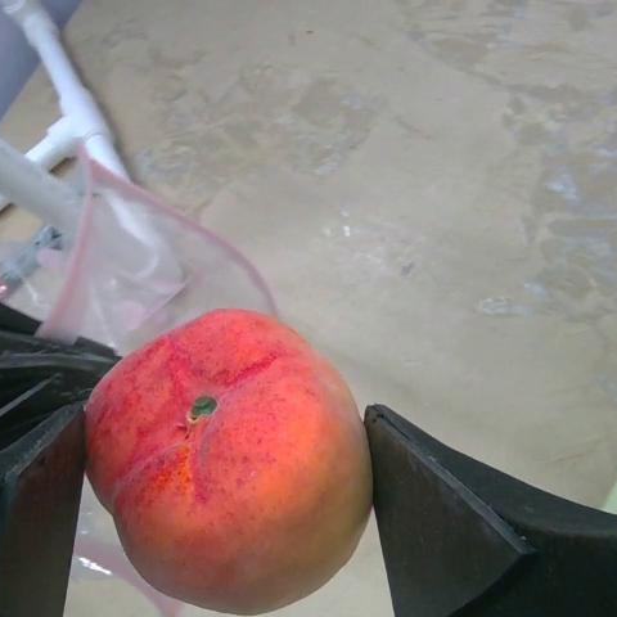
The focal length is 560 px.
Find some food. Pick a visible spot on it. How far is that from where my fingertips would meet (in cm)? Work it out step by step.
Where the fingertips would meet: at (229, 415), depth ~ 14.8 cm
Food: at (228, 450), depth ~ 12.4 cm
Forward = object depth - fingertip depth = 12.4 - 14.8 = -2.4 cm
Right of the fingertips ~ 0.0 cm
Down from the fingertips ~ 0.4 cm
Distance = sqrt(forward**2 + right**2 + down**2) = sqrt((-2.4)**2 + 0.0**2 + 0.4**2) = 2.4 cm
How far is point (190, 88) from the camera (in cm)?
50.7
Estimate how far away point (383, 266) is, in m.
0.383
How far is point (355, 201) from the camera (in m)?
0.407
